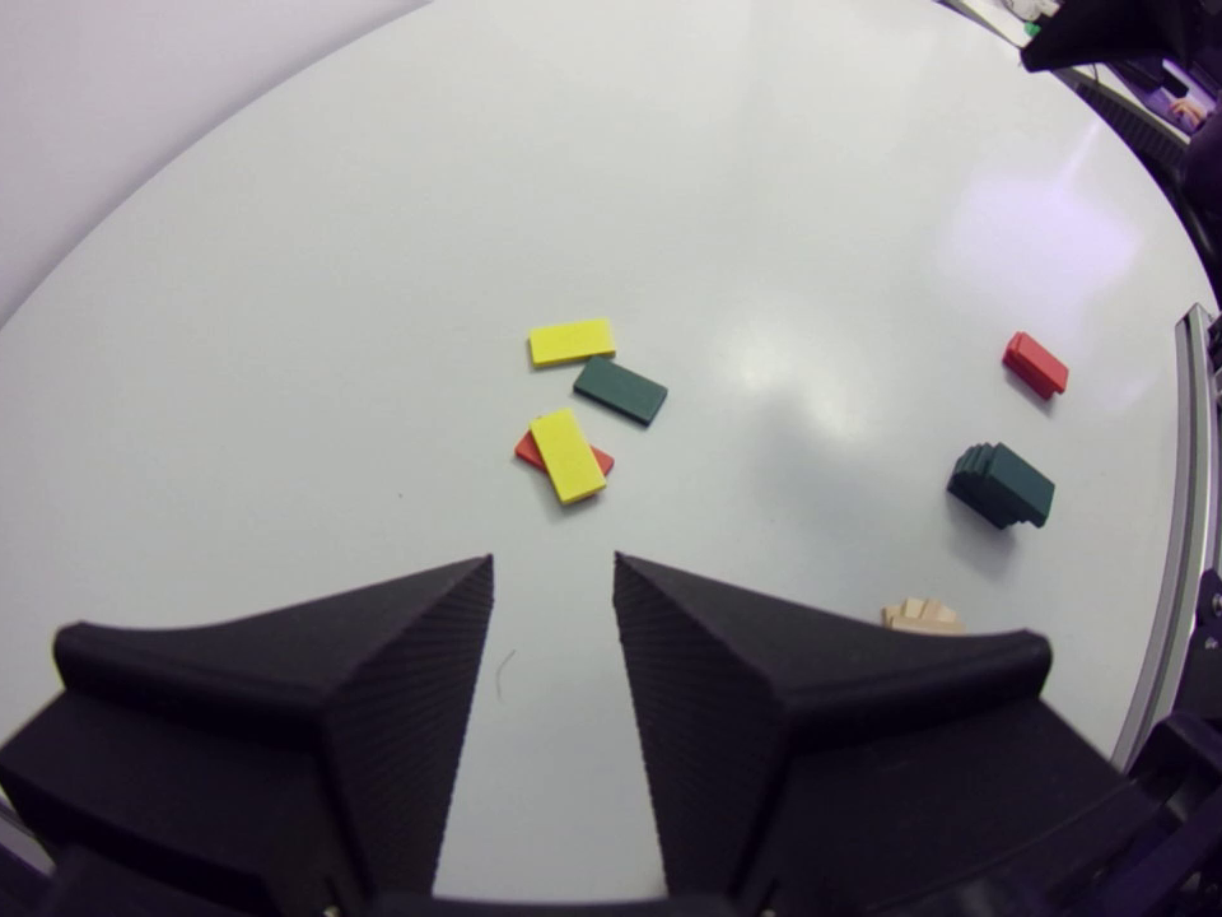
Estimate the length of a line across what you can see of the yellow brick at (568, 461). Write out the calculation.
True size ≈ 4.2 cm
Edge pixels: (546, 415), (586, 496)
Size in pixels = √((586 − 546)² + (496 − 415)²) = 90 px
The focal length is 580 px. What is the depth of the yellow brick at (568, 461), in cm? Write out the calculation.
Depth = focal length × true size / size in pixels = 580 × 4.2 / 90 = 27.1 cm
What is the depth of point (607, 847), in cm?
18.4
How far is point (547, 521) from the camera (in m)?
0.254
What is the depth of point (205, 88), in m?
0.445
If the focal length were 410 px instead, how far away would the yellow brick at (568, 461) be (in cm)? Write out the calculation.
Depth = focal length × true size / size in pixels = 410 × 4.2 / 90 = 19.1 cm
